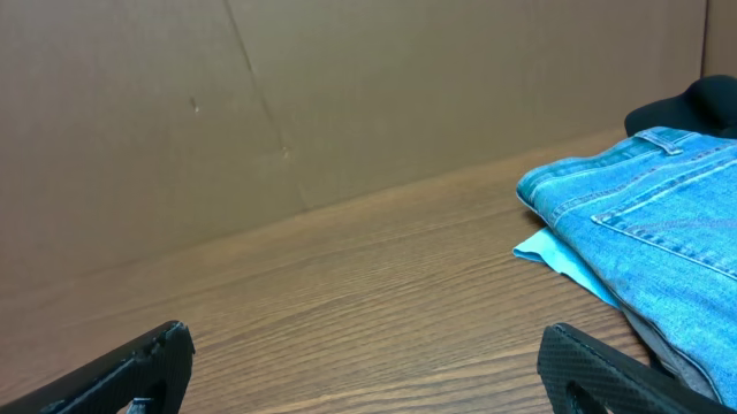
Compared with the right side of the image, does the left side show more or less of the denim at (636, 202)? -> less
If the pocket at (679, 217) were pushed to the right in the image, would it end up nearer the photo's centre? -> no
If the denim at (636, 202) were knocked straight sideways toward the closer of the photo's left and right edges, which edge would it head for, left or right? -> right
